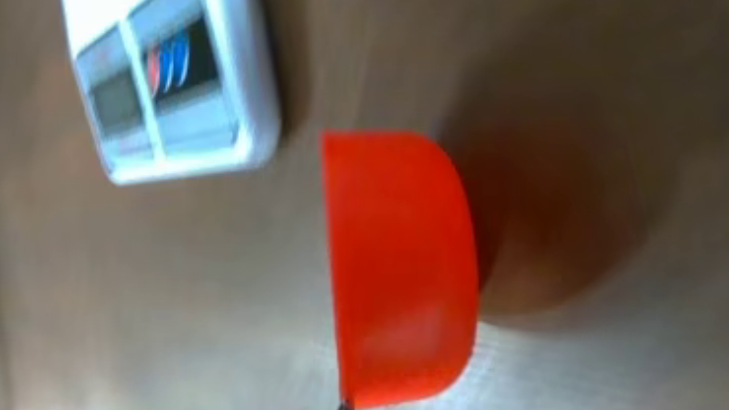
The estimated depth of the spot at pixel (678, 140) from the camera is 0.108 metres.
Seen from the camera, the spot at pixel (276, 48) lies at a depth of 0.203 metres.
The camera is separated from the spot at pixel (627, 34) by 0.112 metres.
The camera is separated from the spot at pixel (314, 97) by 0.191 metres.
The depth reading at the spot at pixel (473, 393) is 0.156 metres.
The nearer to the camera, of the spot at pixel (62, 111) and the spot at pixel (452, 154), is the spot at pixel (452, 154).
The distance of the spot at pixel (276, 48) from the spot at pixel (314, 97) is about 0.025 metres.
